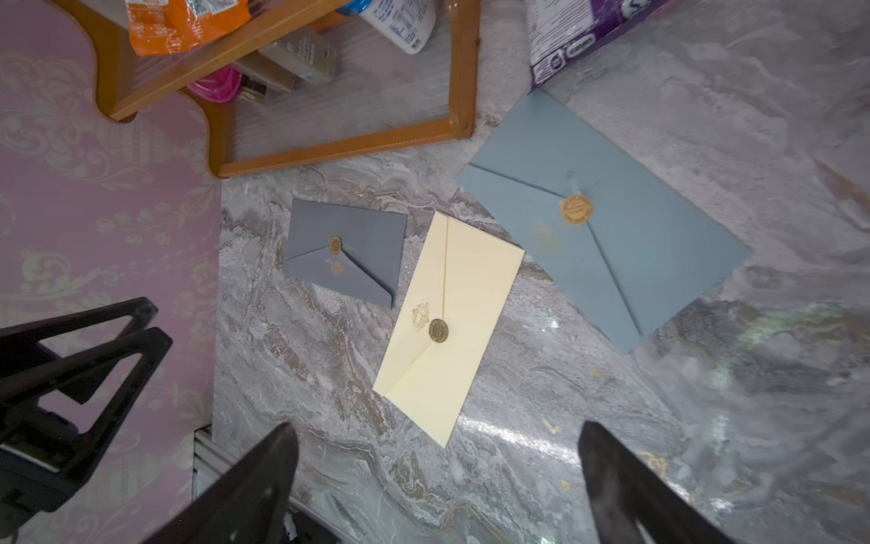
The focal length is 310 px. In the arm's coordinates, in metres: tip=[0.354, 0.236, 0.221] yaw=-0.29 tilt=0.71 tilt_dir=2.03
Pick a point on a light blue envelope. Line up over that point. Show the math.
Light blue envelope: at (602, 221)
Going straight down, the gripper lands at: (555, 335)
Error right in the image ≈ 0.039 m
Error up in the image ≈ 0.095 m
Image right, in the arm's axes = (cos(yaw), sin(yaw)) = (cos(-0.29), sin(-0.29)) = (0.958, -0.286)
Image up, in the arm's axes = (-sin(yaw), cos(yaw)) = (0.286, 0.958)
Move = error right * image right + error up * image up = 0.039 * (0.958, -0.286) + 0.095 * (0.286, 0.958) = (0.065, 0.080) m
New position = tip + move = (0.354, 0.236) + (0.065, 0.080) = (0.419, 0.316) m
Length of the move = sqrt(0.065^2 + 0.080^2) = 0.103 m
Already lined up (within 0.02 m)? 0.103 >= 0.02, so no
